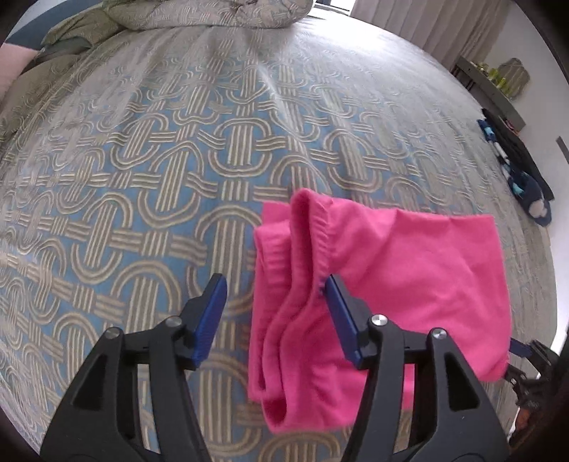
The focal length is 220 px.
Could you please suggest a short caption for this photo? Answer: Pink cloth on a patterned bed
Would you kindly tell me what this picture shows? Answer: A robot gripper's black fingers are over a bright pink folded cloth lying on a bed with a patterned cover.
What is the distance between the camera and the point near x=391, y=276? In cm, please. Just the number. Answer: 14.5
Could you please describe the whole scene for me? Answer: A bright pink piece of fabric lies partly folded on a bed covered with a blue and beige geometric-patterned spread. Black gripper fingers reach in from the bottom of the view, and more bedding is bunched up at the far end. A dark patterned cloth lies along the right edge of the bed, with a curtain in the background.
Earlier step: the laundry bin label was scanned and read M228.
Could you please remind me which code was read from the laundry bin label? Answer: M228
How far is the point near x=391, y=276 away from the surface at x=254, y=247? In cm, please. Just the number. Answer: 10.7
